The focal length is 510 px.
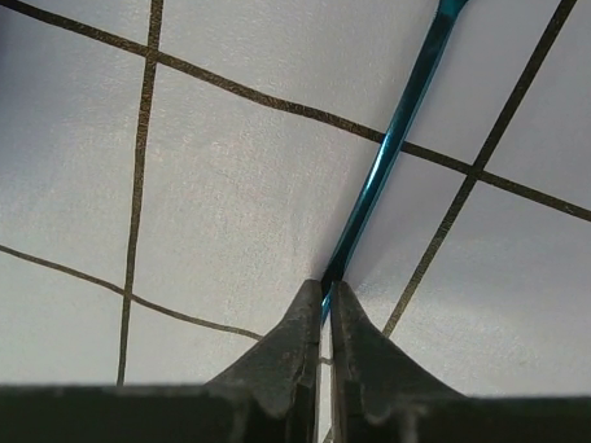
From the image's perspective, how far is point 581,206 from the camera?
0.118 m

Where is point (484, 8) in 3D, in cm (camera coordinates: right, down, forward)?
(3.8, -4.3, 10.1)

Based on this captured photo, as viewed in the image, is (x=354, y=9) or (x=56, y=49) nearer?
(x=354, y=9)

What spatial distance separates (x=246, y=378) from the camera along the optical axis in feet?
0.261

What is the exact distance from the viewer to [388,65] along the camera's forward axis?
0.366ft

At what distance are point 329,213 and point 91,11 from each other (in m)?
0.075

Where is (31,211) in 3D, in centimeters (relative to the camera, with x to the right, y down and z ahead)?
(-8.0, -0.3, 16.0)

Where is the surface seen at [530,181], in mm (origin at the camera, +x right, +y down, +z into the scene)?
(57, -10, 118)

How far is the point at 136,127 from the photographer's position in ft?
0.443

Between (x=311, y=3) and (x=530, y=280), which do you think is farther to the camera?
(x=530, y=280)

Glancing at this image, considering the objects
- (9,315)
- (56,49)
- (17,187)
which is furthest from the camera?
(9,315)

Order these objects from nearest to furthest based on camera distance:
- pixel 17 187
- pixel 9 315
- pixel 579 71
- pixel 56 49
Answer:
pixel 579 71
pixel 56 49
pixel 17 187
pixel 9 315

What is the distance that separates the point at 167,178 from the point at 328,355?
7.5cm

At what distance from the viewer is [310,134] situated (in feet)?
0.410

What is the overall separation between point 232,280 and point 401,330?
5.4 cm

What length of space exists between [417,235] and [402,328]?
0.114 ft

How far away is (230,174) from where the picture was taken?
0.447 feet

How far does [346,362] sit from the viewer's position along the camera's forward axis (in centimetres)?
8.6

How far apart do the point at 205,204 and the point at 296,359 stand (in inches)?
2.65

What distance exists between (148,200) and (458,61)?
91 mm

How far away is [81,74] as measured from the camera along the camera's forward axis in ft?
0.428

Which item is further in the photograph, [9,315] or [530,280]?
[9,315]

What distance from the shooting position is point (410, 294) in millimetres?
145
